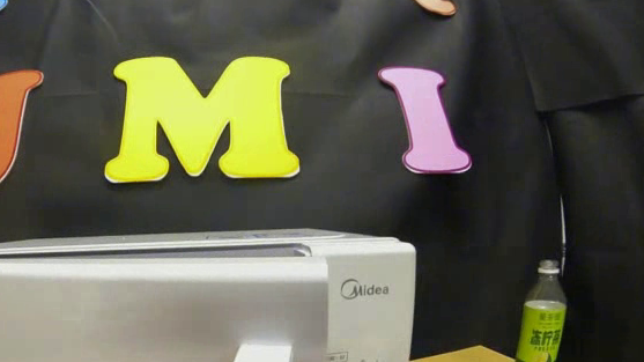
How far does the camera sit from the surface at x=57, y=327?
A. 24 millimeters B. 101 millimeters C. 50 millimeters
B. 101 millimeters
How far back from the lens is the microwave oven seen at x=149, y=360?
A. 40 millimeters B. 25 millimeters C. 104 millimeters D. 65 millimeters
C. 104 millimeters
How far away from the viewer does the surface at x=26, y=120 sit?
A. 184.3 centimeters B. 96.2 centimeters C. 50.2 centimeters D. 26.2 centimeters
C. 50.2 centimeters
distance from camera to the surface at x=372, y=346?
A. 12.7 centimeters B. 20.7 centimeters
B. 20.7 centimeters
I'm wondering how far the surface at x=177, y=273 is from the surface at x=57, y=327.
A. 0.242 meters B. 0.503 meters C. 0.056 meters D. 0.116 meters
C. 0.056 meters
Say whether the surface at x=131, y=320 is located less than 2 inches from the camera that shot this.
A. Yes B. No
B. No
